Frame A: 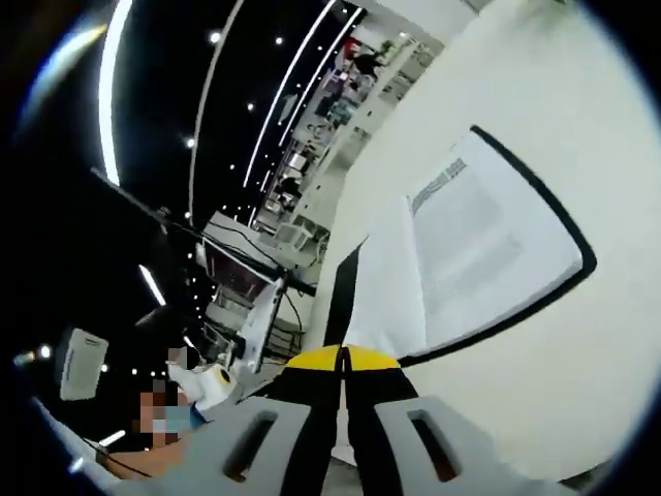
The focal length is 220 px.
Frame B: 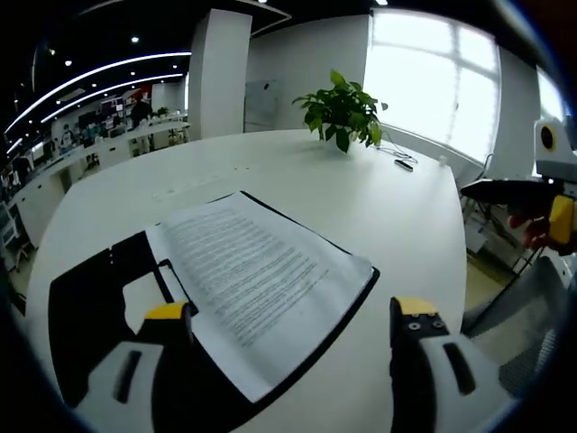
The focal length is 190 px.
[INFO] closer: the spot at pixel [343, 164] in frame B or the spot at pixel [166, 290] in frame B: The spot at pixel [166, 290] in frame B
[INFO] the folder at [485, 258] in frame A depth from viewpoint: 0.2 meters
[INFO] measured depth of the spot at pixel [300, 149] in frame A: 5.6 meters
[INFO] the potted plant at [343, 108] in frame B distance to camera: 0.7 meters
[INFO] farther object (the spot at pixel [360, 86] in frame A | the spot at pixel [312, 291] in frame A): The spot at pixel [360, 86] in frame A
